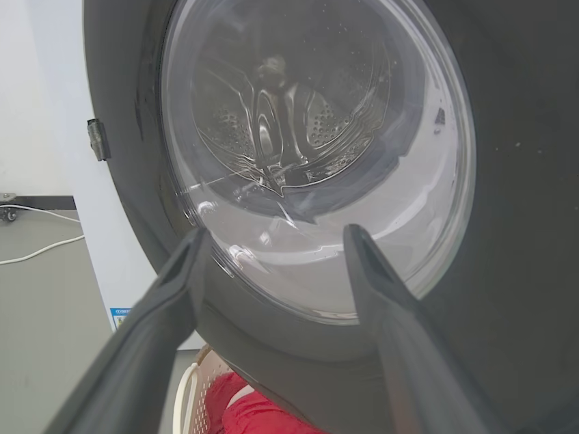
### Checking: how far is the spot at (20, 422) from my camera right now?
21.1 inches

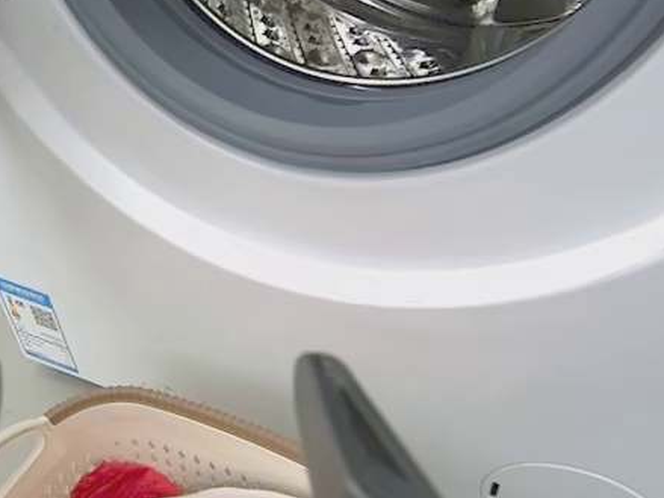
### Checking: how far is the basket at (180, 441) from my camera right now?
20.9 inches

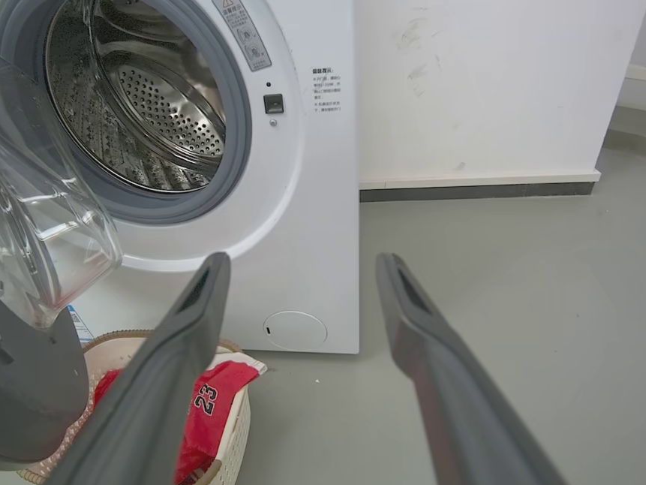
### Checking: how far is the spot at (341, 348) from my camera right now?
26.9 inches

